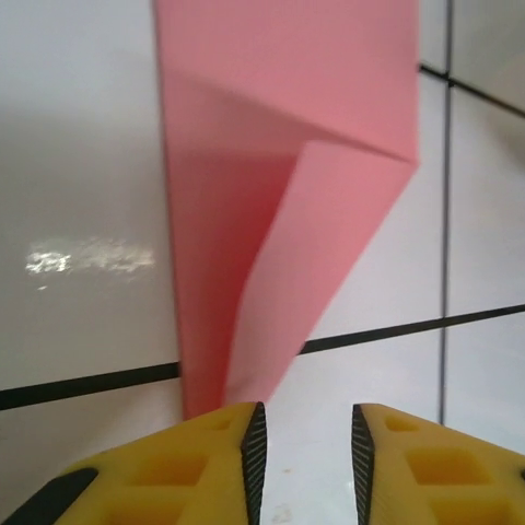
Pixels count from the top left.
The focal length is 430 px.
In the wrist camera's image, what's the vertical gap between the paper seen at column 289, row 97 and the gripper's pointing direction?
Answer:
A correction of 60 millimeters up.
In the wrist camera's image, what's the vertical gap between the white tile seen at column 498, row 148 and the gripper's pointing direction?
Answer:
A correction of 31 millimeters up.
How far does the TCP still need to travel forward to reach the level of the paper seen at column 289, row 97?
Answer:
Roughly 66 millimeters ahead of the tips.
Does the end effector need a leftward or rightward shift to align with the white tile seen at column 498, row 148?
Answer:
My answer: right.
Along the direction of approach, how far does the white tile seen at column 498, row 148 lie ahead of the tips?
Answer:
Approx. 140 millimeters.
